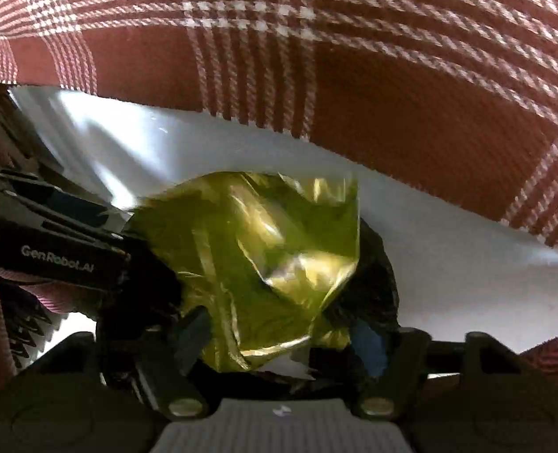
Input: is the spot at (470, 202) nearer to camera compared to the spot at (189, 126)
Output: yes
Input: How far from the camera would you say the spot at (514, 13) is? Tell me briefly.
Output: Estimated at 7.2 cm.
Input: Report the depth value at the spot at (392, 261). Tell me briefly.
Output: 30.6 cm.
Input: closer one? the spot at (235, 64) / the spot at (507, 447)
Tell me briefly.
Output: Pretty sure it's the spot at (507, 447).
